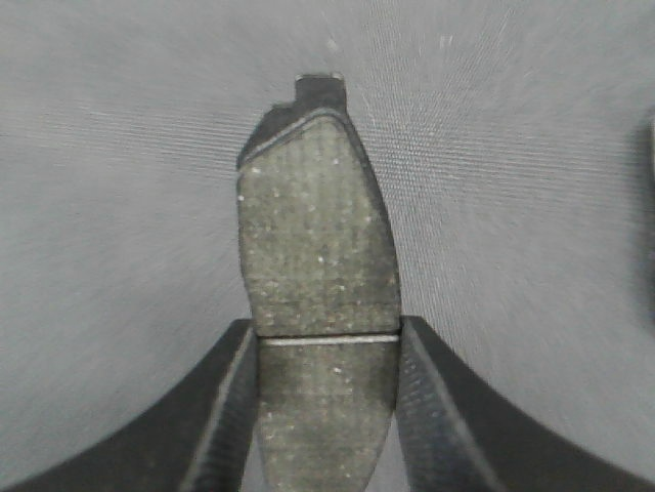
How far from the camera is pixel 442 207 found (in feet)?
0.767

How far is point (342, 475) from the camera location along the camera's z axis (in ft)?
0.425

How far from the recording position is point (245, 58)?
0.269m

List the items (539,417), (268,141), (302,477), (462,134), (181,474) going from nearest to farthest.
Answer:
(181,474)
(268,141)
(302,477)
(539,417)
(462,134)

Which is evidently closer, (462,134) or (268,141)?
(268,141)

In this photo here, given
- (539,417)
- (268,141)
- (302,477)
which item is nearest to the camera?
(268,141)

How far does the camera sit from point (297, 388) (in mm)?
120

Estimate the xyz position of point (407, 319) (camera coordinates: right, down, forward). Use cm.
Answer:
(1.9, 2.1, 11.9)

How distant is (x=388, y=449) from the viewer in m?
0.225

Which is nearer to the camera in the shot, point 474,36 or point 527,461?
point 527,461

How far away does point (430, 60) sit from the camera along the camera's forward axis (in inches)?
9.75

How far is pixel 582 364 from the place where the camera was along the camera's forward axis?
0.212 meters

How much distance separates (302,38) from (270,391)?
0.199m

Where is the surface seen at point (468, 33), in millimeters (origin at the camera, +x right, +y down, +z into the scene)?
(68, -95, 246)

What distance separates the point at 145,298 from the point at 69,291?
0.045 metres

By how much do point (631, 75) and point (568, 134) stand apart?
38mm

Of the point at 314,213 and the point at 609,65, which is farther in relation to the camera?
the point at 609,65

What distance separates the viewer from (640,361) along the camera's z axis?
207 millimetres

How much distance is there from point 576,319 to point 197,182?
19.0 centimetres

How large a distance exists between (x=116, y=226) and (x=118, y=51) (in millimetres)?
100

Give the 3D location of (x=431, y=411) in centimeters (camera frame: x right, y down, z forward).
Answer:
(1.9, 3.3, 9.1)

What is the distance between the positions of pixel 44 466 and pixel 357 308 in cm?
22.8

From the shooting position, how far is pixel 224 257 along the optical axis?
0.827ft
